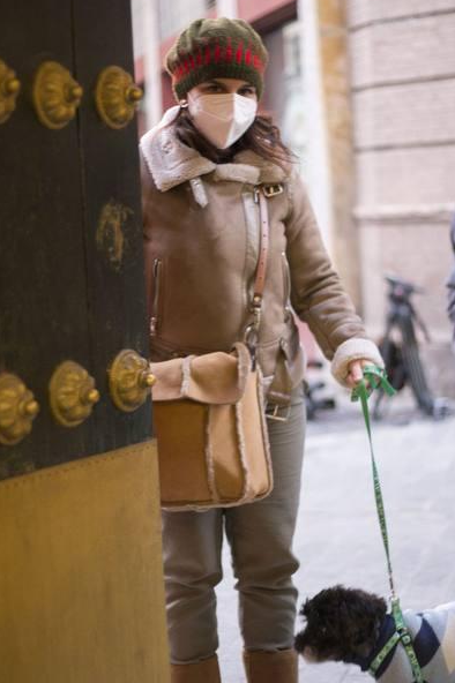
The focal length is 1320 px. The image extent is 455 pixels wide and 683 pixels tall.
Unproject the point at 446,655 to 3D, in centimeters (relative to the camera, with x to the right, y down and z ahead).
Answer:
(63, 91, 379)

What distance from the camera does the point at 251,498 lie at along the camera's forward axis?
361 cm

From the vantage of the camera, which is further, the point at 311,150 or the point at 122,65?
the point at 311,150

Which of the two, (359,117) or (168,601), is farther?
(359,117)

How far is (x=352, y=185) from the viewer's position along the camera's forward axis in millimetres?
13724

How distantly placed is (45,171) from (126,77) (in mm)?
357

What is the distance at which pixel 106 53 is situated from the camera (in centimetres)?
298

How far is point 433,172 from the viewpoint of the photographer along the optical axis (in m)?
13.0

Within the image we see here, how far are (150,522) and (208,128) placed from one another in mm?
1218

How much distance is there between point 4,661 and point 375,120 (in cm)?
1114

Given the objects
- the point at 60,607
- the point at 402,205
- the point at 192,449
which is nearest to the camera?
the point at 60,607

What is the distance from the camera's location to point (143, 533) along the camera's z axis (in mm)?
3104

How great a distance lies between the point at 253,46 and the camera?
3.79 meters

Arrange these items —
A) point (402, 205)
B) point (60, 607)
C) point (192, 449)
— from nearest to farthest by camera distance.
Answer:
1. point (60, 607)
2. point (192, 449)
3. point (402, 205)

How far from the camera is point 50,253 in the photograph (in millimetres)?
2816

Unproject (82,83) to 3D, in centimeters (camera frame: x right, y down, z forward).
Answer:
(-32, -56, 291)

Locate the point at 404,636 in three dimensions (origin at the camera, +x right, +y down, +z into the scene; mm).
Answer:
(504, 839, 3742)

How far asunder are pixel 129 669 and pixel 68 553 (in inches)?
14.8

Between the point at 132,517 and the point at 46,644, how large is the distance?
0.40 metres

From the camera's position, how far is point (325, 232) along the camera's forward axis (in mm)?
14046

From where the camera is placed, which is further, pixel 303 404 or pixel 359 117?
pixel 359 117

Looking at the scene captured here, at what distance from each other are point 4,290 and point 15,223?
0.14 meters

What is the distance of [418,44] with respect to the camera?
1281 cm
